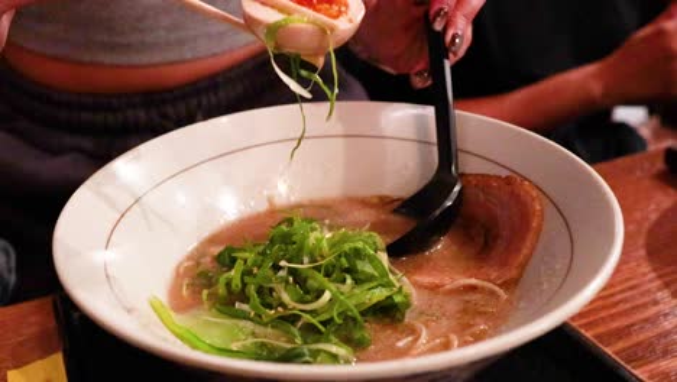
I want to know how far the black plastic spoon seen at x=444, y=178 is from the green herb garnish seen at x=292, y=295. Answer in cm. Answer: roughly 9.2 cm
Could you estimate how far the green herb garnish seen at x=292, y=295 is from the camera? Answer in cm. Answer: roughly 40.0 cm
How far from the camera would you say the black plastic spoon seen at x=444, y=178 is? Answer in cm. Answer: roughly 45.6 cm
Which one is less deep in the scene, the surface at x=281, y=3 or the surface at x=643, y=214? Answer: the surface at x=281, y=3
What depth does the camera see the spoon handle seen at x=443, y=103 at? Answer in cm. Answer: roughly 46.2 cm
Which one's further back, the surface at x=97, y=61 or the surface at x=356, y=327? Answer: the surface at x=97, y=61
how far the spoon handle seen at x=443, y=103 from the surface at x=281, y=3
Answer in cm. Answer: roughly 8.6 cm
